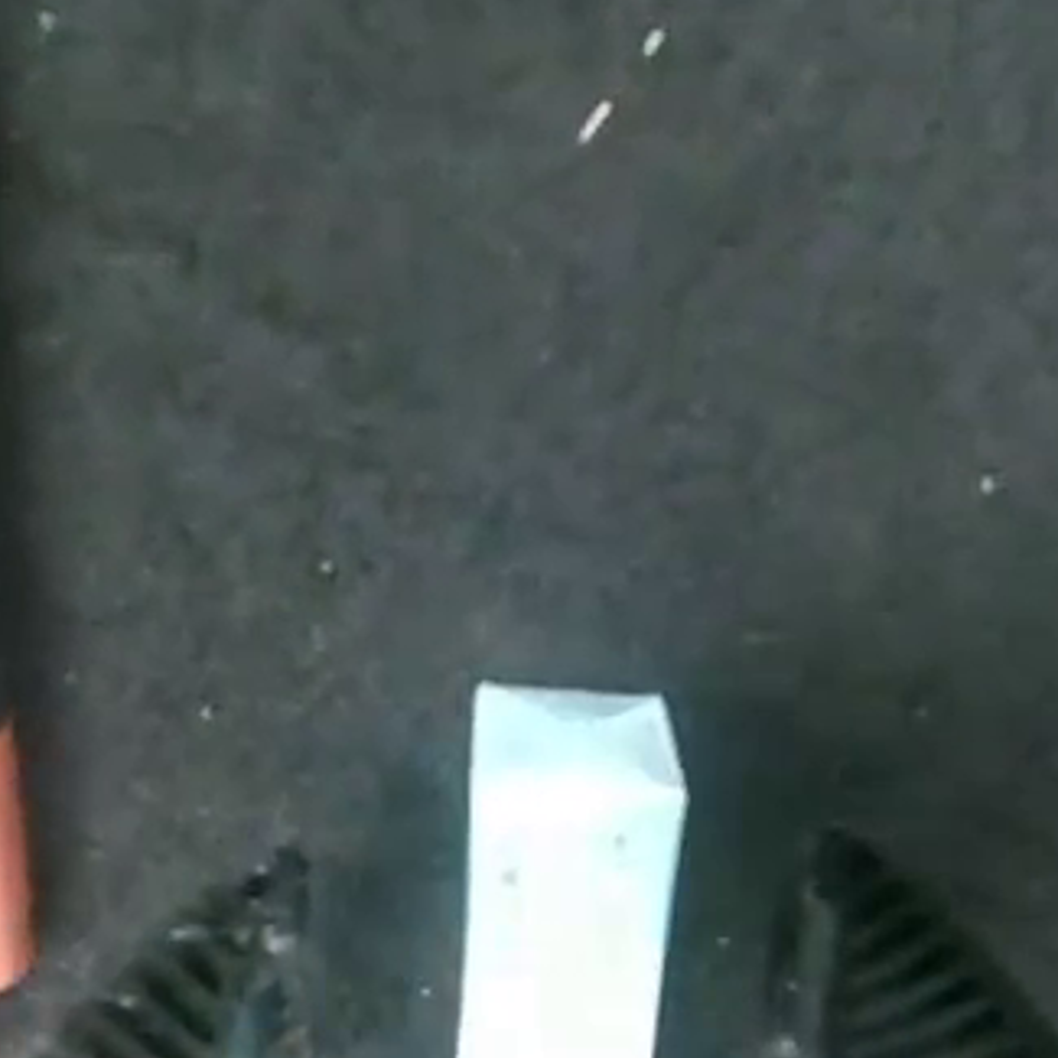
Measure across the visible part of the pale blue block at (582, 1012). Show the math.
Actual span: about 1.6 cm
Endpoints: (459, 1006), (658, 1017)
Span in pixels = sqrt((658 - 459)^2 + (1017 - 1006)^2) = 199 px
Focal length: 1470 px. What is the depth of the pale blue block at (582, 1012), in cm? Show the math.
Distance from the camera = focal length * actual span / span in pixels = 1470 * 1.6 / 199 = 11.8 cm
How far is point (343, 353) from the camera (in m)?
0.113
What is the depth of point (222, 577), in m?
0.121
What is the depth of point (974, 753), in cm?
12.7
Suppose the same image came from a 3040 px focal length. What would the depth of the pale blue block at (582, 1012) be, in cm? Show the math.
Distance from the camera = focal length * actual span / span in pixels = 3040 * 1.6 / 199 = 24.4 cm
